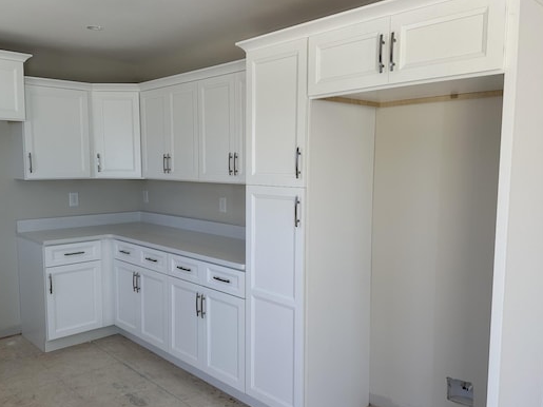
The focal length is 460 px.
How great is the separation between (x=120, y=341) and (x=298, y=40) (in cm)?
295

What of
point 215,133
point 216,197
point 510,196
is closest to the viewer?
point 510,196

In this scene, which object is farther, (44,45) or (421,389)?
(44,45)

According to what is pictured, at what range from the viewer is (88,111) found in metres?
3.96

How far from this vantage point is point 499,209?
1.75 metres

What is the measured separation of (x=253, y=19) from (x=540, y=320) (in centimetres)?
240

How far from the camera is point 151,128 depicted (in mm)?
3886

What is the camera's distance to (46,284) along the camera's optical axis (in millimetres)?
3601

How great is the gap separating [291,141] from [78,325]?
8.34 ft

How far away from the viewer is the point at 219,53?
3.80 meters

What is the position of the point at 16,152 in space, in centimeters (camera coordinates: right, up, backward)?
(-213, 43, -382)

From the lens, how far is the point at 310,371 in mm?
2503

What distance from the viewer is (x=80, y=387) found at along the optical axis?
313 cm

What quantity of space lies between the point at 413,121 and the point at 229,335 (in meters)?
1.69

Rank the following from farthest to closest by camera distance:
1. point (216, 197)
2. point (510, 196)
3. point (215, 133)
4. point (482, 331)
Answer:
point (216, 197) → point (215, 133) → point (482, 331) → point (510, 196)

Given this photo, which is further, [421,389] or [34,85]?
[34,85]

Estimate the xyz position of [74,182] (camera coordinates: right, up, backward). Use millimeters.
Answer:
(-1841, 192, -4279)

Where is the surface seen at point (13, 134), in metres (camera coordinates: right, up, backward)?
(-2.18, 0.58, -3.86)

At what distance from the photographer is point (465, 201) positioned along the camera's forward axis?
8.03 ft

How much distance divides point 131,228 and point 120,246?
1.50 feet

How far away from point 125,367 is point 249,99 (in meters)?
2.22

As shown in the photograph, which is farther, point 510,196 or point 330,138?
point 330,138

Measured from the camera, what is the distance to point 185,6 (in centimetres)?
286
